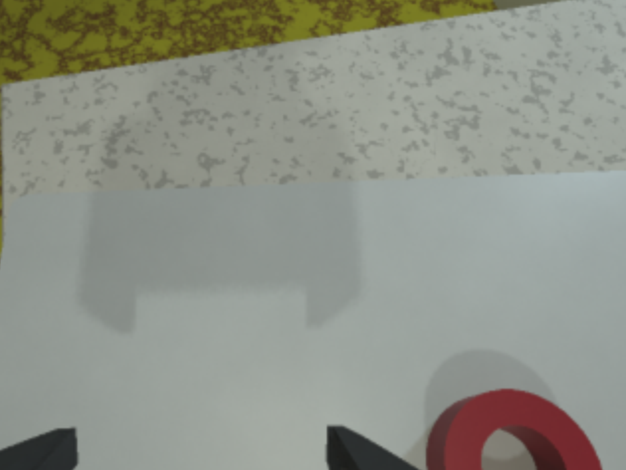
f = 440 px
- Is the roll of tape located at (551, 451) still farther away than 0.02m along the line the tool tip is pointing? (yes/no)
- yes
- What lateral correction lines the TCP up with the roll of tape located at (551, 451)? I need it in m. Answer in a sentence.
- The off-center distance of the roll of tape located at (551, 451) from the gripper centerline is 0.131m to the right.
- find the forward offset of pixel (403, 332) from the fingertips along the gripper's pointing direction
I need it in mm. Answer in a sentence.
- The approach depth from the fingertips to pixel (403, 332) is about 73mm.
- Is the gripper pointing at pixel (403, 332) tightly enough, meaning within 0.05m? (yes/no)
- no
